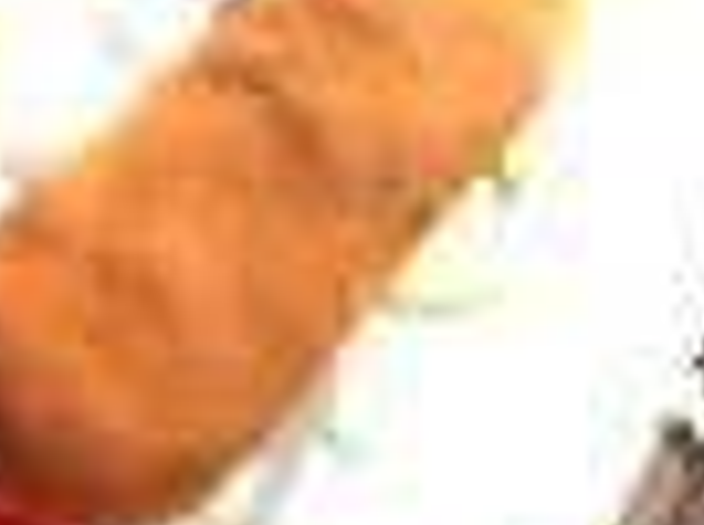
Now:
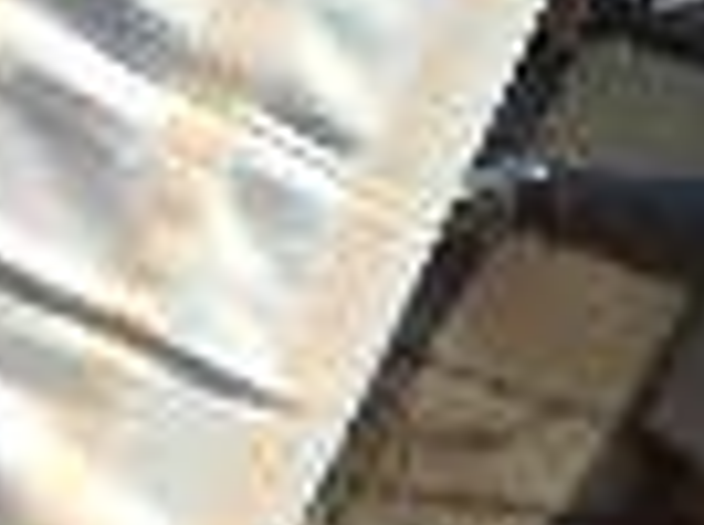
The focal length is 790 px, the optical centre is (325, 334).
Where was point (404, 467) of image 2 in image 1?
out of view
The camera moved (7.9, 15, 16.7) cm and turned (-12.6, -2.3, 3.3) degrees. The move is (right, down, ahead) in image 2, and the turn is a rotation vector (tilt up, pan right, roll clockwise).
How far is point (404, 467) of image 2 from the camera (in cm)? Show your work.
Match in image 1: out of view, so can't triangulate
Estimated depth: about 137.3 cm
